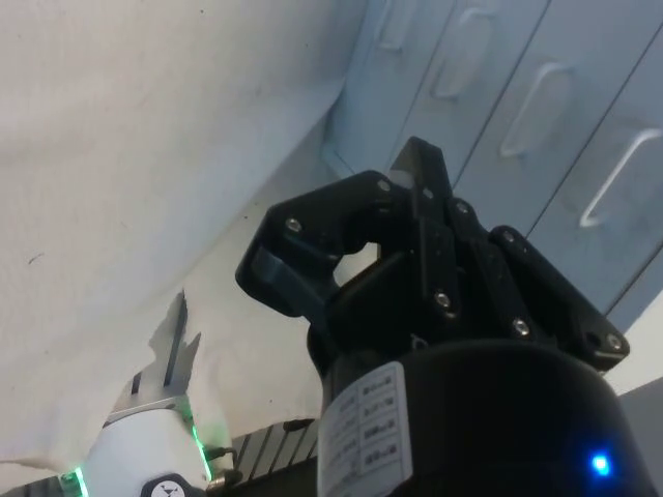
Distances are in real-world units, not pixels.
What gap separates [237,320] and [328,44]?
0.356 m

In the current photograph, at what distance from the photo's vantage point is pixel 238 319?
764 mm

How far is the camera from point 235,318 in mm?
759

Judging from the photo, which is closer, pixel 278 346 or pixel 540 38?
pixel 540 38

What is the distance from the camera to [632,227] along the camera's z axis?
1.215 feet

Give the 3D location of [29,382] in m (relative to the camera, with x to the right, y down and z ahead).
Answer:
(-0.314, 0.127, 0.656)

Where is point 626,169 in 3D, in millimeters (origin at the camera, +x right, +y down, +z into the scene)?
(169, -52, 367)

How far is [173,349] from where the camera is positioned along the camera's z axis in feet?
2.447

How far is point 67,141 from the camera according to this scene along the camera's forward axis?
0.497m

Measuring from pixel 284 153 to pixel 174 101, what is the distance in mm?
114

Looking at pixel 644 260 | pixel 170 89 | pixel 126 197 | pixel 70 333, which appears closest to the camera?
pixel 644 260

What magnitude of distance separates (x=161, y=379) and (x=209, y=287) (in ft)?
0.536

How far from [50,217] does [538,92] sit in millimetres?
399

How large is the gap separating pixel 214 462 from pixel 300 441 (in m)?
0.266

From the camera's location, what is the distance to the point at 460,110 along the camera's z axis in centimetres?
47.2

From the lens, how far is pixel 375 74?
54.9 centimetres

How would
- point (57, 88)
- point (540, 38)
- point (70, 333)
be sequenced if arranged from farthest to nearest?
1. point (70, 333)
2. point (57, 88)
3. point (540, 38)

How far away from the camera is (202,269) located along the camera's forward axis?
2.187ft

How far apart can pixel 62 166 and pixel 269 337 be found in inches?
15.18

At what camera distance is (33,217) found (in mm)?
529

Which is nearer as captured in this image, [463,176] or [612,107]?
[612,107]

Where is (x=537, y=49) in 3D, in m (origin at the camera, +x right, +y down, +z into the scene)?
(0.131, -0.136, 0.410)
